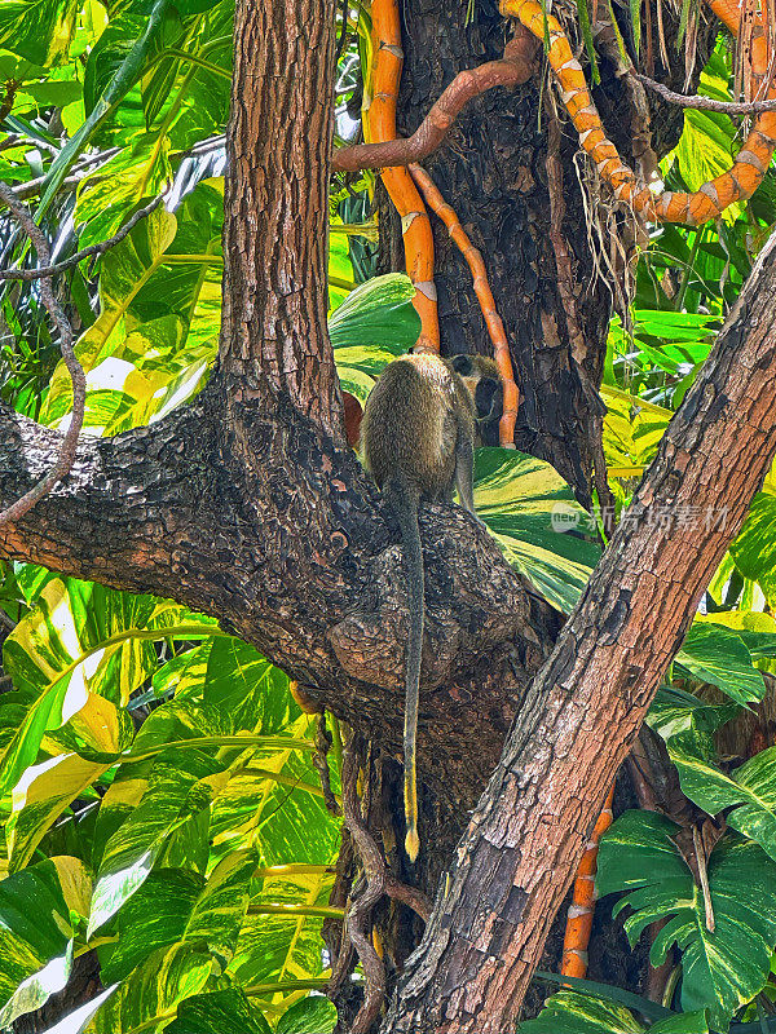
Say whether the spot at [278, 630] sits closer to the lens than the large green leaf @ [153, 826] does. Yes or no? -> yes
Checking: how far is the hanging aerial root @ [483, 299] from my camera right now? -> 2.48 m
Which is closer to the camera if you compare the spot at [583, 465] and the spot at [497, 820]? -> the spot at [497, 820]
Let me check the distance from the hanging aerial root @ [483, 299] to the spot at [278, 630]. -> 0.64 m
